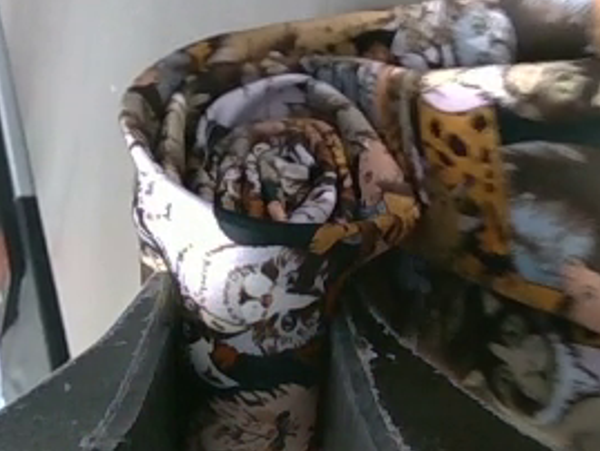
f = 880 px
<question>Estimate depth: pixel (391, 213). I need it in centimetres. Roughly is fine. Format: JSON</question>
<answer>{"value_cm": 12}</answer>
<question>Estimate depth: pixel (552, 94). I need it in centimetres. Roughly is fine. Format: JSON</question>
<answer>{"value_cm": 10}</answer>
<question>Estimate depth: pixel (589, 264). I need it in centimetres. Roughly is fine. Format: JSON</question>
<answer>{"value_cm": 10}</answer>
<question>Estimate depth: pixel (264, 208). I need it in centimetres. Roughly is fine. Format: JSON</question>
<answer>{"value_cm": 13}</answer>
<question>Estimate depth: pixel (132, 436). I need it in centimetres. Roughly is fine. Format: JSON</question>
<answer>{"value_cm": 8}</answer>
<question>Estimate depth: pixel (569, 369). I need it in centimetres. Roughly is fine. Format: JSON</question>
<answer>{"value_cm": 11}</answer>
